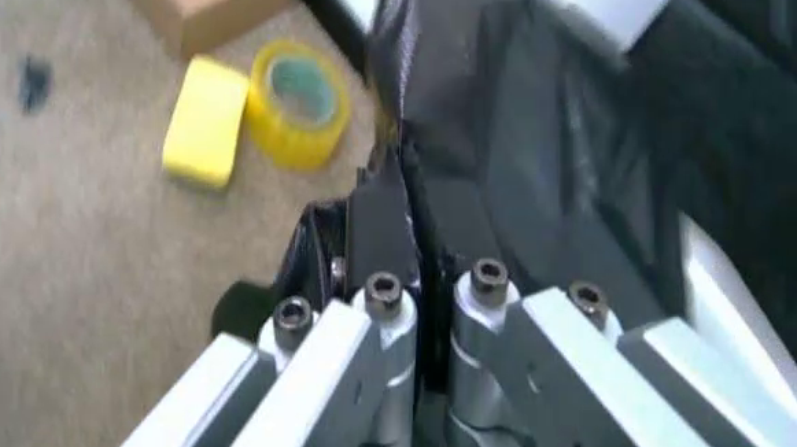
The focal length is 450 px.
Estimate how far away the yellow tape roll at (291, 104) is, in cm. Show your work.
True span ≈ 11.9 cm
Edges: (248, 98), (349, 113)
Apparent span = sqrt((349 - 248)^2 + (113 - 98)^2) = 102 px
Depth = focal length * true span / apparent span = 450 * 11.9 / 102 = 52.5 cm
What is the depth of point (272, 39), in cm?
61.3
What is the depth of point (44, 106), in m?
0.428
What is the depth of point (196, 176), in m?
0.445
